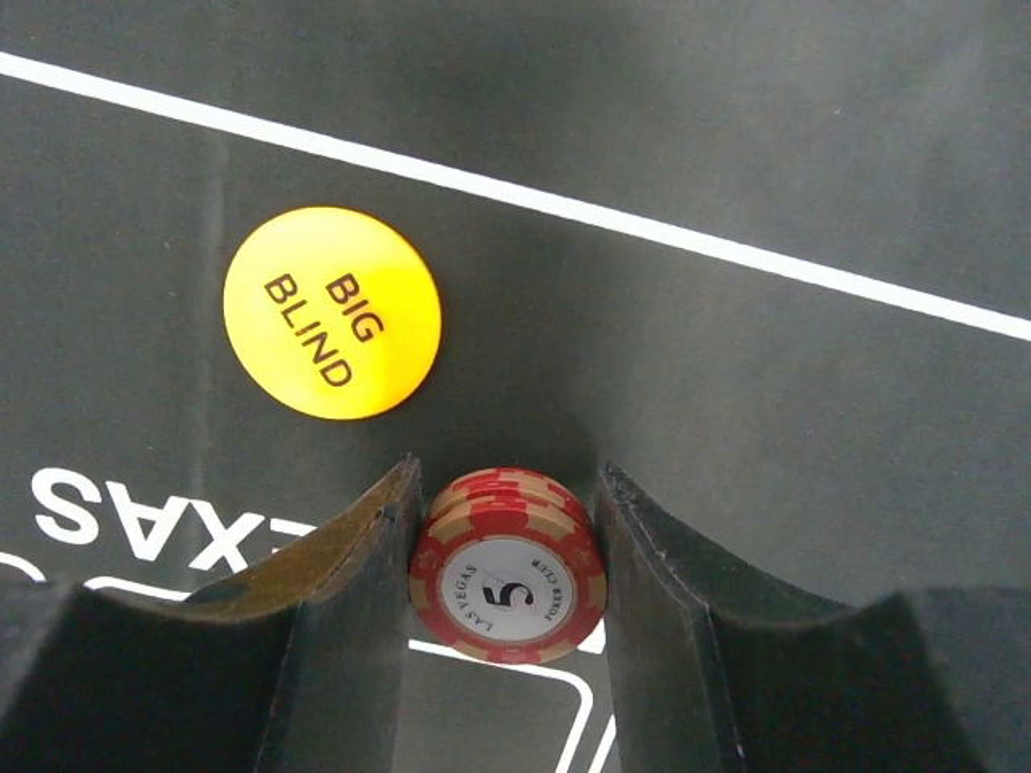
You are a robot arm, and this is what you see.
(1) Is the orange Big Blind button too wide to go between the gripper's fingers at their full opening of 0.1 metres?
Solution: no
(2) Should the orange Big Blind button be moved right or left so that it lands in the horizontal middle of the photo?
Solution: right
